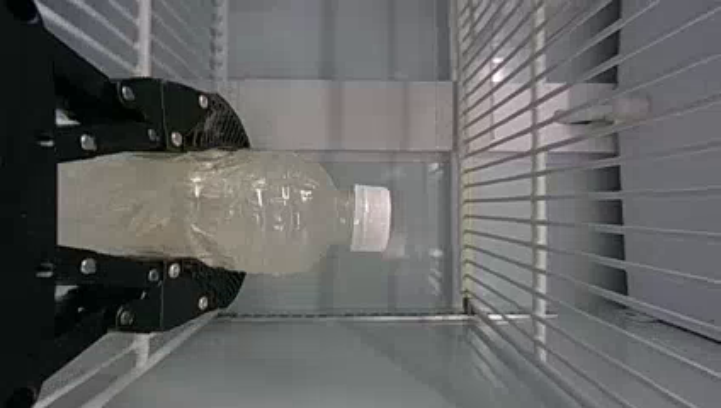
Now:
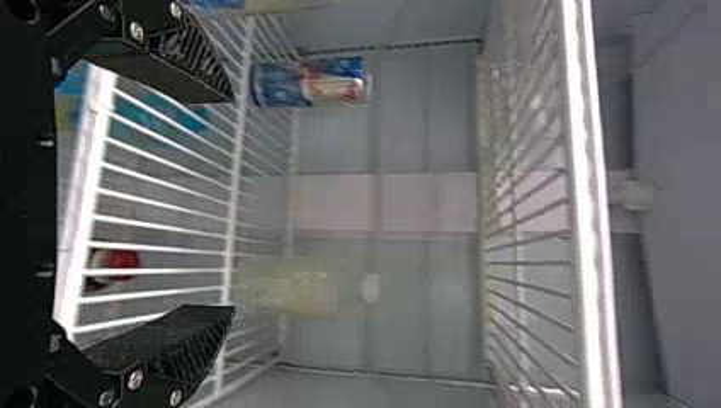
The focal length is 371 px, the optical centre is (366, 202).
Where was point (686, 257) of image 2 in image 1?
[673, 171]
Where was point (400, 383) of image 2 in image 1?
[371, 322]
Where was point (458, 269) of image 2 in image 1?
[429, 194]
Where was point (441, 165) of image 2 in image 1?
[411, 73]
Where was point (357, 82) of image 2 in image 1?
out of view
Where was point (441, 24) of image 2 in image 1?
out of view
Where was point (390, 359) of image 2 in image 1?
[352, 297]
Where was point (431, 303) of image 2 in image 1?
[398, 233]
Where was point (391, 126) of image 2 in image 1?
[351, 21]
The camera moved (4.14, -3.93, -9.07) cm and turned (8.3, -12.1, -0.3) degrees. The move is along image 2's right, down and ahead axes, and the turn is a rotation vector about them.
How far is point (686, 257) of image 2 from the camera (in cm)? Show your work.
In image 1: (673, 171)
Lens distortion: small
With the camera's turn undone = (673, 171) rotated by (-8.3, 12.1, 0.3) degrees = (835, 226)
Parallax in x = 835 - 686 = 149 px
Pixels from centre = 835 - 366 = 469 px
Depth = (focal length * move right - pixels from centre * move ahead) / parallax = (371 * 4.14 - 469 * (-9.07)) / 149 = (1535.94 - (-4253.83)) / 149 = 5789.77 / 149 = 38.9 cm
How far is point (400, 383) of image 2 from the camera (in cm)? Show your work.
In image 1: (371, 322)
Lens distortion: small
With the camera's turn undone = (371, 322) rotated by (-8.3, 12.1, 0.3) degrees = (453, 389)
Parallax in x = 453 - 400 = 53 px
Pixels from centre = 453 - 366 = 87 px
Depth = (focal length * move right - pixels from centre * move ahead) / parallax = (371 * 4.14 - 87 * (-9.07)) / 53 = (1535.94 - (-789.09)) / 53 = 2325.03 / 53 = 43.9 cm
